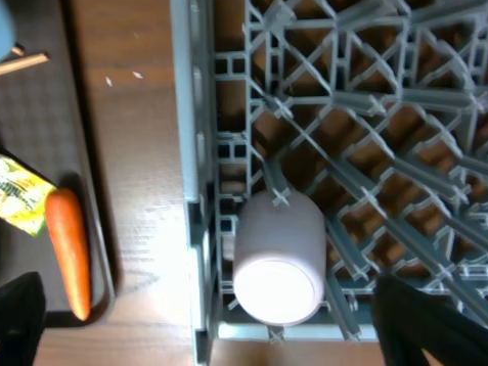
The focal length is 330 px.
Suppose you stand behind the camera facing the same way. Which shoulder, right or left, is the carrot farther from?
right

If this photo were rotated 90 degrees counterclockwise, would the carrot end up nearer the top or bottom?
bottom

